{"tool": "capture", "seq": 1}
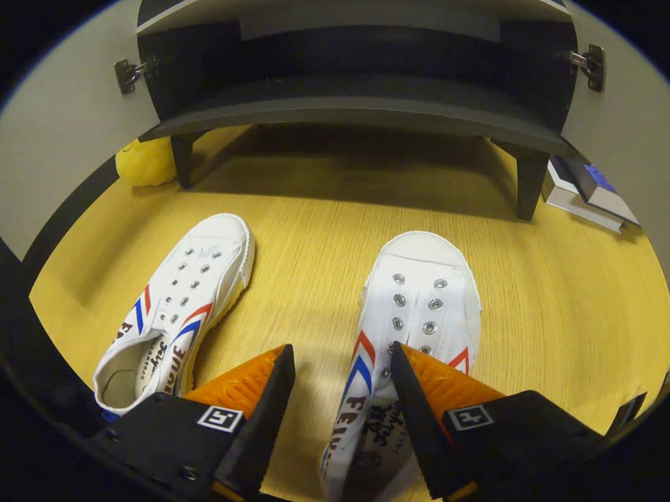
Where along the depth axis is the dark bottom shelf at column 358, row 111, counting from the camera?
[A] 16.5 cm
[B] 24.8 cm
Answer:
A
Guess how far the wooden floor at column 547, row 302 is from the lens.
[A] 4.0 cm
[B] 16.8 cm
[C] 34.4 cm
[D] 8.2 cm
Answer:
B
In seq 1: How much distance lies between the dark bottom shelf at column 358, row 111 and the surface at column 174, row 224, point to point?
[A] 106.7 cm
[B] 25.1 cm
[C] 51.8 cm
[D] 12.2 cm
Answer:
B
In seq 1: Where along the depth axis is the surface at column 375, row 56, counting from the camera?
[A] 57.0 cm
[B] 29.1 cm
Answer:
B
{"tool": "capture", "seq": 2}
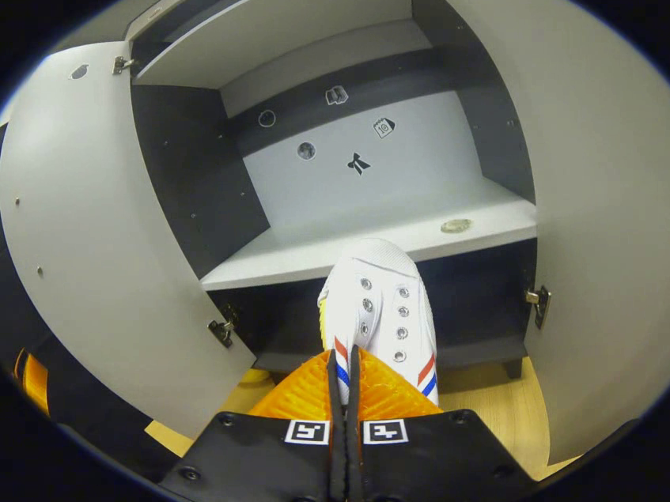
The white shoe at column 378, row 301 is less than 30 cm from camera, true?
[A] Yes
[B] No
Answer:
A
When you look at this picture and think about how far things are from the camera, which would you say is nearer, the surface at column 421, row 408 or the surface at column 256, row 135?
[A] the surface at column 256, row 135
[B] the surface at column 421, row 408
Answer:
B
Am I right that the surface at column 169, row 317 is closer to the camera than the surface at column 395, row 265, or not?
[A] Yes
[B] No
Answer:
B
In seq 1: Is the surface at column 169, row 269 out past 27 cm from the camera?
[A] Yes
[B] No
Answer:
B
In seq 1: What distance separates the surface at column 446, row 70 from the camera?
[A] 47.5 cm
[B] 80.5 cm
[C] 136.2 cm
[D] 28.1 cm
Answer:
D
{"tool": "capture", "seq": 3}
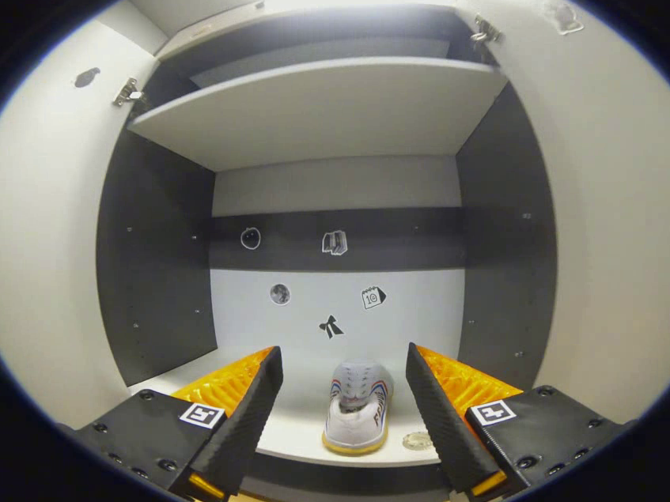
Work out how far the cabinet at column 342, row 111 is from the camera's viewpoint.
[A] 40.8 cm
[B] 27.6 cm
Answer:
B
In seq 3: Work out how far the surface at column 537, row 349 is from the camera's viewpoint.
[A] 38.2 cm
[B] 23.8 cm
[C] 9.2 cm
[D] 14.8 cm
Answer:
D
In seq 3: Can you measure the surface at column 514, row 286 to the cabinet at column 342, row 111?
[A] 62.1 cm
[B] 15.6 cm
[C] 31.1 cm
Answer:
C
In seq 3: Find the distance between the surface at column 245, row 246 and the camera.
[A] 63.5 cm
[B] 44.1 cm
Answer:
B
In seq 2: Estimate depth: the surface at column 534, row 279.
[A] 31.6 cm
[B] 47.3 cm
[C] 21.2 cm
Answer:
C
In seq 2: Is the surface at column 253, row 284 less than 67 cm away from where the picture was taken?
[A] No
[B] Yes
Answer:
B
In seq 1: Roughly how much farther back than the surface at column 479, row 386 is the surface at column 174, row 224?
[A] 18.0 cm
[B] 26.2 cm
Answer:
A
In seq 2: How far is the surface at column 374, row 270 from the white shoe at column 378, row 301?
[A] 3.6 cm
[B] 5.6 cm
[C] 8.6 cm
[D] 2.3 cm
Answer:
D
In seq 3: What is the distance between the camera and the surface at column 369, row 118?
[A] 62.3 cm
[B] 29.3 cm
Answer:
B
